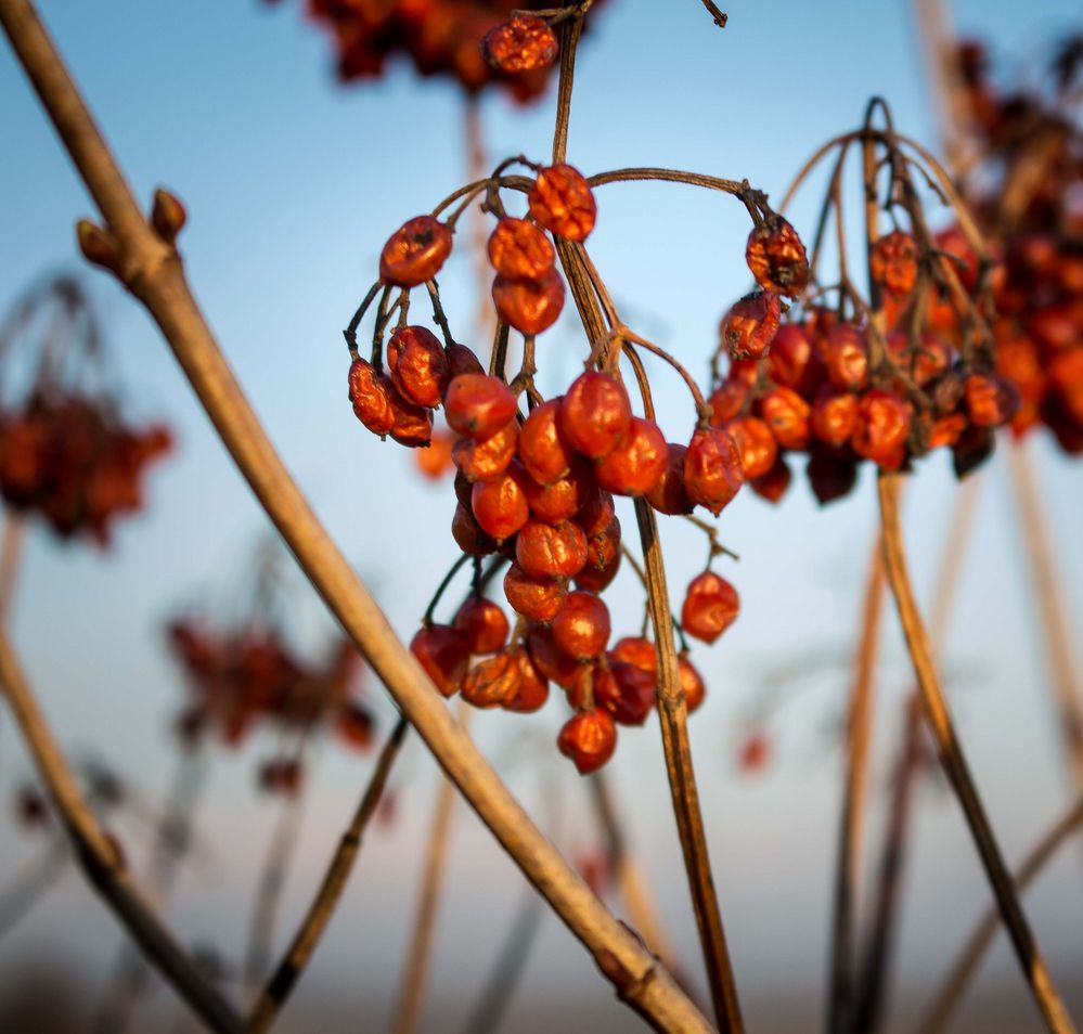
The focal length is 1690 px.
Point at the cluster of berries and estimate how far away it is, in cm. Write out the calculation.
Pixel: (546, 481)
Opposite edges: (499, 208), (603, 763)
Size in the image = √((603 − 499)² + (763 − 208)²) = 565 px
Physical size ≈ 5.9 cm
Depth = focal length × physical size / size in the image = 1690 × 5.9 / 565 = 17.6 cm
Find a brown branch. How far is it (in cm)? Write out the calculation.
Pixel: (325, 893)
Opposite edges: (258, 1032), (405, 722)
Size in the image = √((405 − 258)² + (1032 − 722)²) = 343 px
Physical size ≈ 4.2 cm
Depth = focal length × physical size / size in the image = 1690 × 4.2 / 343 = 20.7 cm
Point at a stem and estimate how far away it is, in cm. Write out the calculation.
Pixel: (687, 785)
Opposite edges: (640, 499), (726, 1028)
Size in the image = √((726 − 640)² + (1028 − 499)²) = 536 px
Physical size ≈ 5.4 cm
Depth = focal length × physical size / size in the image = 1690 × 5.4 / 536 = 17.0 cm
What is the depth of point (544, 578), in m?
0.177
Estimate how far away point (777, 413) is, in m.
0.222
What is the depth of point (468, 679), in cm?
20.0
